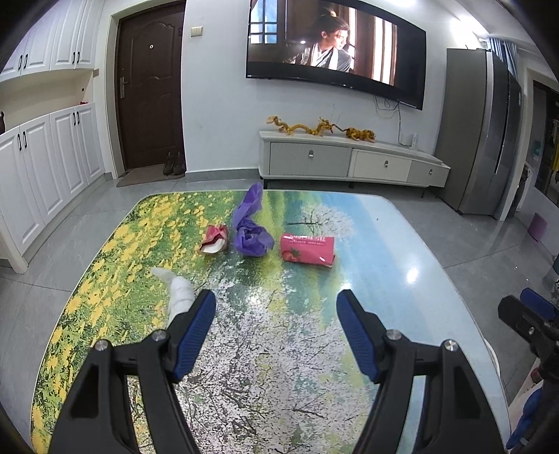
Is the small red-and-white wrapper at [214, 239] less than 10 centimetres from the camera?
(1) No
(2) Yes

1

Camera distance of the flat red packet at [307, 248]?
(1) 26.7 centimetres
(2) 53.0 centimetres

1

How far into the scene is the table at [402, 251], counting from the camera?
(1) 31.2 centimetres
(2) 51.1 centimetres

1

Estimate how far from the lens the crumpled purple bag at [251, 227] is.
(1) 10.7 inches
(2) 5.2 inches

1

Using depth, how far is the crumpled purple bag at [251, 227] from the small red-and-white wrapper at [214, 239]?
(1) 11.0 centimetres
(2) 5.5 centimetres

2

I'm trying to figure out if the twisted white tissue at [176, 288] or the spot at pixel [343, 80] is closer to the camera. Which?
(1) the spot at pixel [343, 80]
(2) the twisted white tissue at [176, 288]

2

